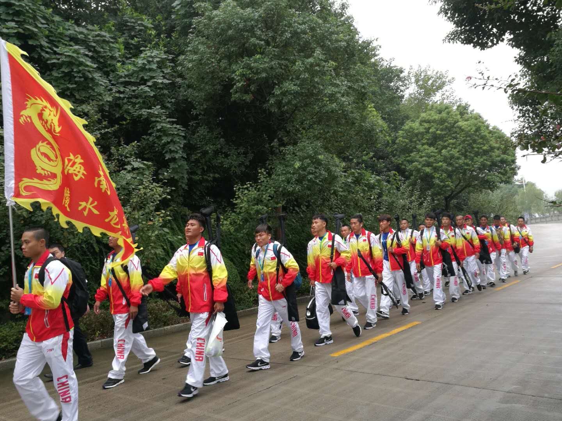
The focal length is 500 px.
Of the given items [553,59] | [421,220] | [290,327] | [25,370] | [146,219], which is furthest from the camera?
[421,220]

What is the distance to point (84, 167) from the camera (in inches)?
204

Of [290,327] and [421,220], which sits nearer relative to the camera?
[290,327]

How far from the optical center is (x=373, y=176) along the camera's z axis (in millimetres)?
20594

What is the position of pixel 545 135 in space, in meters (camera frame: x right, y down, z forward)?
(2.20, -0.62, 4.16)

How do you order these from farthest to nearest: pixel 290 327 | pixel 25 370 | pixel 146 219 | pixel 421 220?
pixel 421 220, pixel 146 219, pixel 290 327, pixel 25 370

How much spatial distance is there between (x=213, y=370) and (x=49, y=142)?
3278 millimetres

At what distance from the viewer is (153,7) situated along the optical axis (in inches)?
796

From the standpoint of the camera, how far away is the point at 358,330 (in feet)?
28.2

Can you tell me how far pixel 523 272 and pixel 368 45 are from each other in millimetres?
12237

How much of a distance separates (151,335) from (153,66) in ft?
30.6

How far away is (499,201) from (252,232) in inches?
1291

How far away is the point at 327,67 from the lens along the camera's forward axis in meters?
15.5

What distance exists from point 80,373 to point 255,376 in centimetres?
286

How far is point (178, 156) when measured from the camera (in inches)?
602

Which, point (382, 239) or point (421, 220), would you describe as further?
point (421, 220)

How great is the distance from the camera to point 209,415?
507 centimetres

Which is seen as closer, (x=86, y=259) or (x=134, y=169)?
(x=86, y=259)

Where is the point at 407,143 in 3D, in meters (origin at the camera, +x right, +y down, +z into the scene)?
(8.15, -4.33, 32.12)

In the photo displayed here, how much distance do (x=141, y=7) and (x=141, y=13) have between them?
0.24 m

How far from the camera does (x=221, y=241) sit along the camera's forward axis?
15.1 metres

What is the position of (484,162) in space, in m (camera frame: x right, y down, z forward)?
(11.85, -2.79, 29.14)

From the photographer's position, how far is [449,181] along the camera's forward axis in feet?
97.7
